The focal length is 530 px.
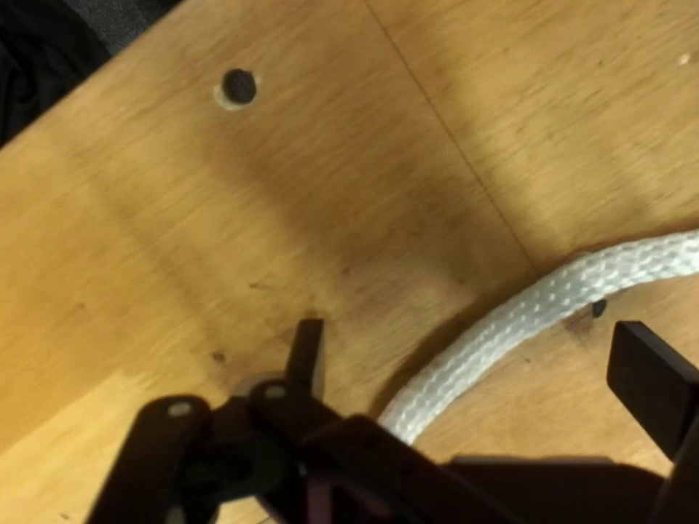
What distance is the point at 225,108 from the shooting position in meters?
0.146

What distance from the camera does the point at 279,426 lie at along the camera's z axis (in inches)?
4.11

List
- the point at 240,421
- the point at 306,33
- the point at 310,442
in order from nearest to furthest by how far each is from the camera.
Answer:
the point at 310,442, the point at 240,421, the point at 306,33

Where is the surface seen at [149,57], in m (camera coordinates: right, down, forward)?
(-0.052, -0.053, 0.141)

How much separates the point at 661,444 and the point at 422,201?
89 millimetres

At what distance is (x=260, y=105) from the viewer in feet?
0.480

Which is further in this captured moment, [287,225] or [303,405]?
[287,225]

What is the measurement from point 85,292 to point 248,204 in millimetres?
56

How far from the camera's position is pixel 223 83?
0.473 ft

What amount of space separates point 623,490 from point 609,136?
10.5 centimetres

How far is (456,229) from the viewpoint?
16.2 centimetres

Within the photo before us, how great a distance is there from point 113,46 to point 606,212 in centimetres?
107.1

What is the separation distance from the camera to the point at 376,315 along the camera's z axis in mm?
170

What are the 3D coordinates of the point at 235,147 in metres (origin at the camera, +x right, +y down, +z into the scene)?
(-0.032, -0.032, 0.150)

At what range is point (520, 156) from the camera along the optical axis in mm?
155

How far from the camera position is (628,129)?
0.154 meters

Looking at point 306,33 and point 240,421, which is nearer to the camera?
point 240,421

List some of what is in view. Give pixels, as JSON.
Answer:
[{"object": "rope", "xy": [556, 295]}]
